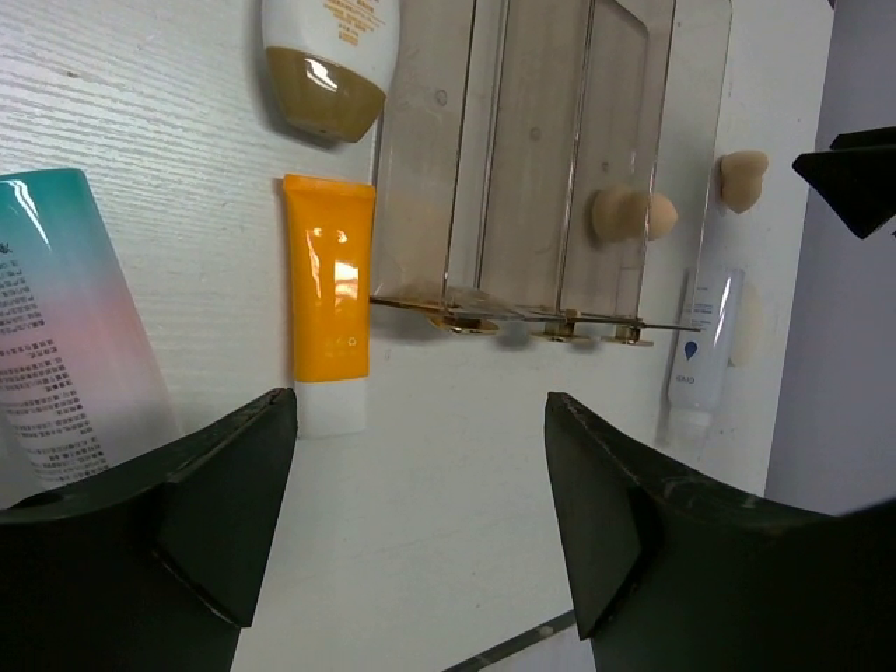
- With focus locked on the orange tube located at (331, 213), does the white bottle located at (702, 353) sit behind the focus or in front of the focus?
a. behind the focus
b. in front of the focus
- a. behind the focus
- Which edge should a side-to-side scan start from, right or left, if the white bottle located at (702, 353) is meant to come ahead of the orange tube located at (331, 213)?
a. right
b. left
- a. right
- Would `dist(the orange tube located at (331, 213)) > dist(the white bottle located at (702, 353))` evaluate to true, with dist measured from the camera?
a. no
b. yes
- a. no
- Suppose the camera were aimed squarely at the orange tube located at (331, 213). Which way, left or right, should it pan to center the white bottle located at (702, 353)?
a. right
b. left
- a. right
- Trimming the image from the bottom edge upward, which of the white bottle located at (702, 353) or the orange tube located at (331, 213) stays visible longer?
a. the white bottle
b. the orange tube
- b. the orange tube
